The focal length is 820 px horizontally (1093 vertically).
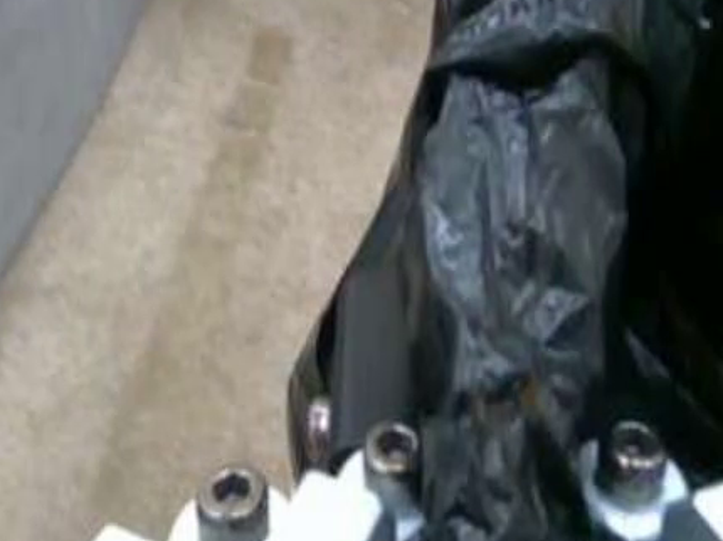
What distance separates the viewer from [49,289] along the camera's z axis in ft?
2.095

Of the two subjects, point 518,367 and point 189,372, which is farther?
point 189,372

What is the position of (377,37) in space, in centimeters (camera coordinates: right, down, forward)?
(1.9, -19.1, 89.6)

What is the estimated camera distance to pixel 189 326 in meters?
0.629

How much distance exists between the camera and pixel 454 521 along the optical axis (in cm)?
9.6

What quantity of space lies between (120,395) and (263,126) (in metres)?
0.271

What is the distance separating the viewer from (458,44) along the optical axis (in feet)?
0.414

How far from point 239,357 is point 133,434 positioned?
8.8 centimetres

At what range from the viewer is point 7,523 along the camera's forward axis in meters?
0.521

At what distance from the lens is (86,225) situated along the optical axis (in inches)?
26.84

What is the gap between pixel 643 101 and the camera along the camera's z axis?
0.122 metres

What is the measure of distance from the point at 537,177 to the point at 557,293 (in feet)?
0.046

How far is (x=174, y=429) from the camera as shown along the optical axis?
1.875ft

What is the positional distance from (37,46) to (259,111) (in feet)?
0.702

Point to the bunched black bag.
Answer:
(522,325)

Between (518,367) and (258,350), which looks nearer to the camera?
(518,367)

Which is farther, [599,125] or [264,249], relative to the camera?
[264,249]

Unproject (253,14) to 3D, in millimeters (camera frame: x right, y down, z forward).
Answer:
(-116, -211, 901)
